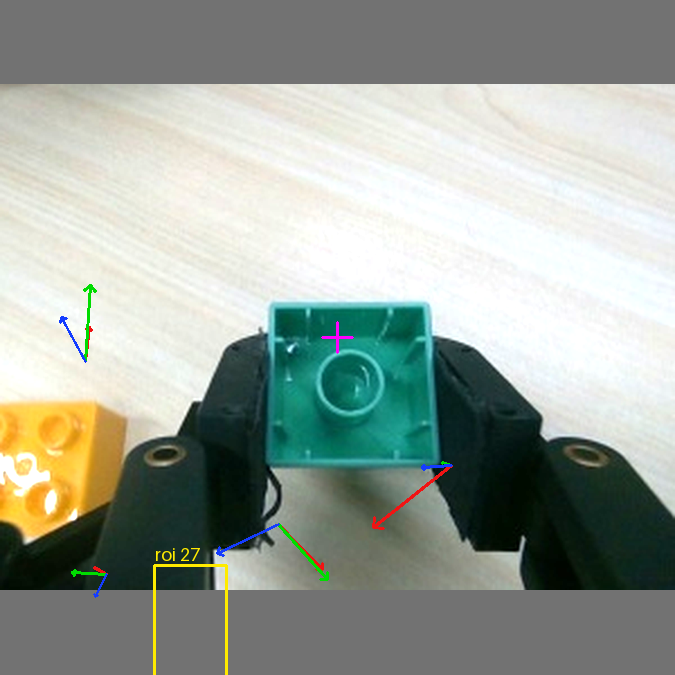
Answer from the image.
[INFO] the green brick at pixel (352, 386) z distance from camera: 99 mm.
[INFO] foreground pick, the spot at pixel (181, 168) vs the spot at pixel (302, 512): The spot at pixel (302, 512).
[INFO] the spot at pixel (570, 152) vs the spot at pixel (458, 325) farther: The spot at pixel (570, 152).
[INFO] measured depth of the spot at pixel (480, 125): 174 mm.
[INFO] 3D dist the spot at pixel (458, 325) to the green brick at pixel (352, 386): 58 mm.
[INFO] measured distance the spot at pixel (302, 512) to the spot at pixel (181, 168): 121 mm.
